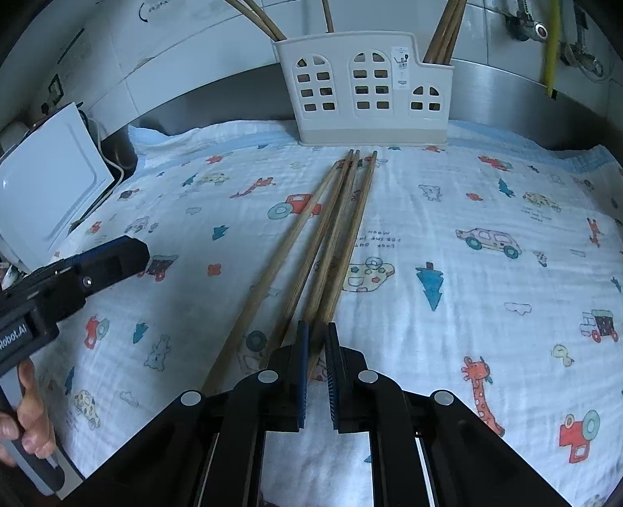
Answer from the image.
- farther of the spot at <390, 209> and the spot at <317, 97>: spot at <317, 97>
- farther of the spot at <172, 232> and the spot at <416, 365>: spot at <172, 232>
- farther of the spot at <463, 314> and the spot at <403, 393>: spot at <463, 314>
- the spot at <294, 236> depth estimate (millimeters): 183
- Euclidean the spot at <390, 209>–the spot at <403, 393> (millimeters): 147
